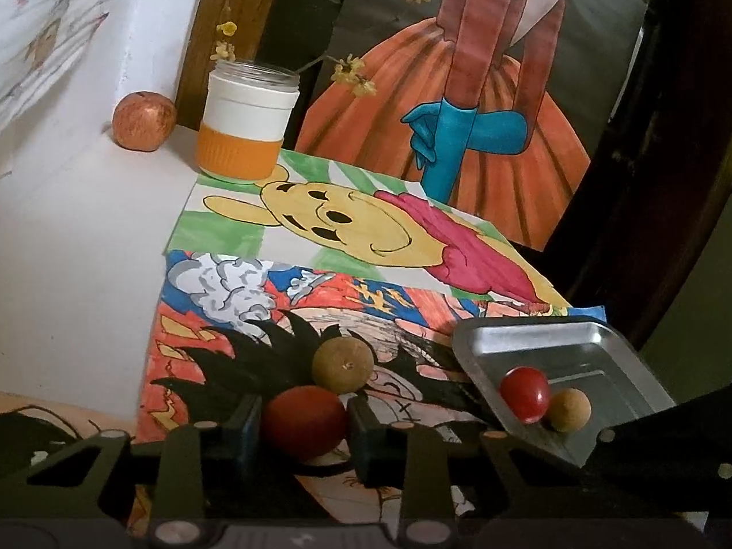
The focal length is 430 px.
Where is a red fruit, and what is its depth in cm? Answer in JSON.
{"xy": [303, 421], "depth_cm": 15.0}
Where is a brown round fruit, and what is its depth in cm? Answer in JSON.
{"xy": [342, 362], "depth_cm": 18.5}
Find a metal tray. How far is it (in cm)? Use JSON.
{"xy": [581, 353], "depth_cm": 28.7}
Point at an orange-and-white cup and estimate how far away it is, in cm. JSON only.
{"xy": [252, 99], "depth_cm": 32.9}
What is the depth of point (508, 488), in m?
0.069
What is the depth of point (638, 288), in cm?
68.6
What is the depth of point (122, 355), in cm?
17.5
